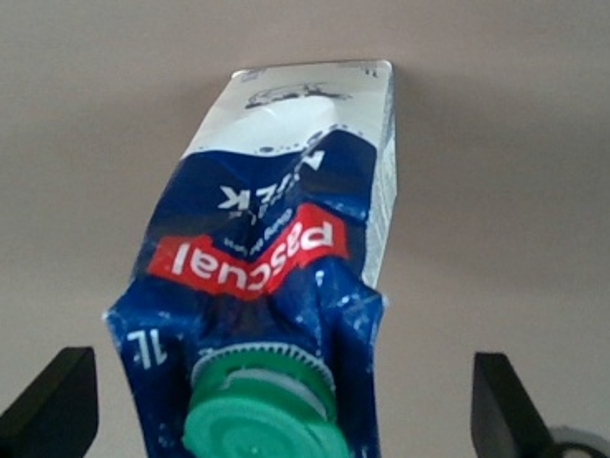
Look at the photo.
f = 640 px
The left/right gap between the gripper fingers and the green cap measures 0.3 cm left.
